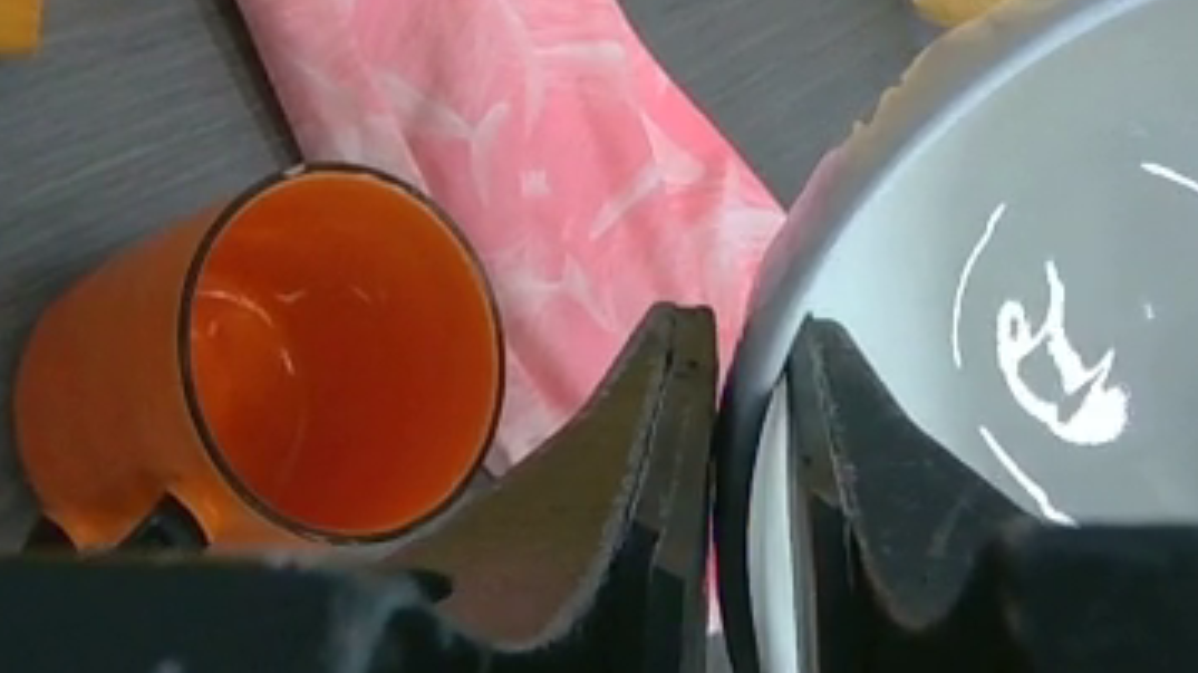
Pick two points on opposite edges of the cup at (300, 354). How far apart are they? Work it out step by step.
Real span ≈ 11.2 cm
Edge pixels: (24, 359), (502, 352)
Apparent span = sqrt((502 - 24)^2 + (359 - 352)^2) = 478 px
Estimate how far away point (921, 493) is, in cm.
9.0
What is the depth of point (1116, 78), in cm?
17.0
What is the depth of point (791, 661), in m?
0.143
